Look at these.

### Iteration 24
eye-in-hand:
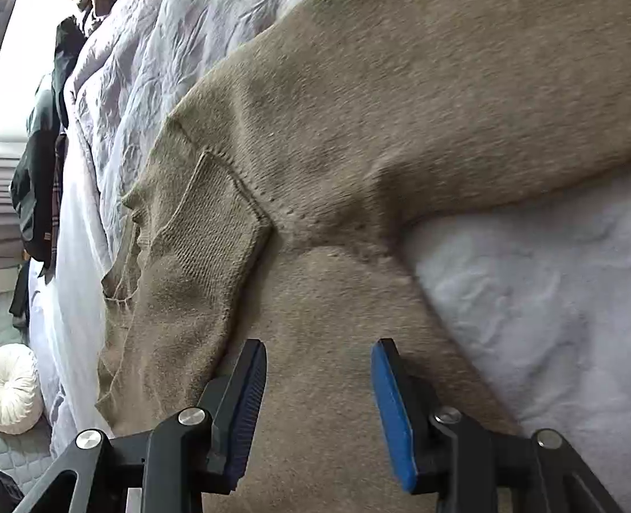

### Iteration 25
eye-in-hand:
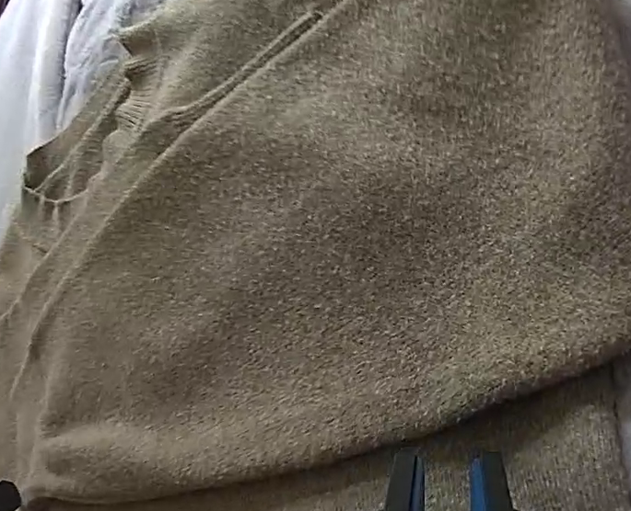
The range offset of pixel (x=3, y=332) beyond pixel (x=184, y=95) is 11.9 cm.
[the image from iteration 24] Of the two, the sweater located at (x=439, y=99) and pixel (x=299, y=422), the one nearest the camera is the sweater located at (x=439, y=99).
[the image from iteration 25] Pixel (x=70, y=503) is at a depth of 25.0 cm.
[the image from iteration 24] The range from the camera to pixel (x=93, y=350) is 40.8 cm.
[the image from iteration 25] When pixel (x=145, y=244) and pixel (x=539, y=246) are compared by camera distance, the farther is pixel (x=145, y=244).
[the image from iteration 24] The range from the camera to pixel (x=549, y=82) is 8.4 cm.
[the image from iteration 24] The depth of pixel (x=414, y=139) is 11.6 cm.
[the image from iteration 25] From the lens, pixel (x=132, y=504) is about 21.8 cm away.
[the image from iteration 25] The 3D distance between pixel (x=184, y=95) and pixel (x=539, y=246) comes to 16.3 cm.
